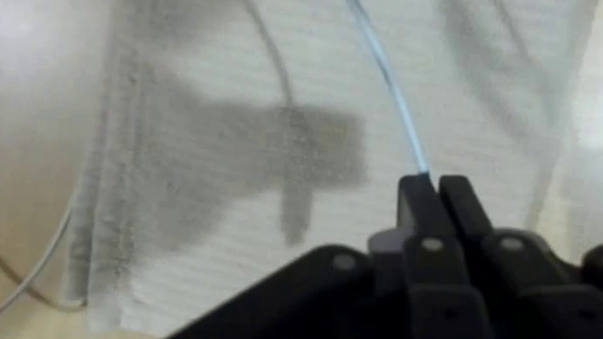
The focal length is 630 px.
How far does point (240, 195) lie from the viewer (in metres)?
0.270

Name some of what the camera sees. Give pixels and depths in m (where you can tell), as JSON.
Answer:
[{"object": "charger cable", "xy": [363, 16]}, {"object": "towel", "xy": [218, 278], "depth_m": 0.278}]

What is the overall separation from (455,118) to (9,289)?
0.217 metres

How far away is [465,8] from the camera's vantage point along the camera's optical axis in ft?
0.815

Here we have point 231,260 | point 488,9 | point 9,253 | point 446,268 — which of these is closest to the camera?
point 446,268

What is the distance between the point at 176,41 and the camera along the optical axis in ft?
0.860

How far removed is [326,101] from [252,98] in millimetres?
31

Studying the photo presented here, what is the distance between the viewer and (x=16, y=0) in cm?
27.6

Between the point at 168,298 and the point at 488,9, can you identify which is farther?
the point at 168,298

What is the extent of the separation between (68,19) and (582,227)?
236 mm

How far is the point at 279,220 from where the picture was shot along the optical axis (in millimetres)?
270

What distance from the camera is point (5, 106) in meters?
0.285

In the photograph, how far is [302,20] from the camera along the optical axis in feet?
0.840

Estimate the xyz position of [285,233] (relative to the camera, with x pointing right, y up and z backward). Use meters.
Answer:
(-0.006, -0.027, -0.271)

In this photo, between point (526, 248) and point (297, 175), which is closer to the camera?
point (526, 248)

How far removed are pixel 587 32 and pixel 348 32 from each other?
0.096m

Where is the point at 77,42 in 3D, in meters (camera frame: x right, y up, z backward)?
(-0.096, 0.055, -0.276)

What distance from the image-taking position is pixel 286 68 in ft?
0.851
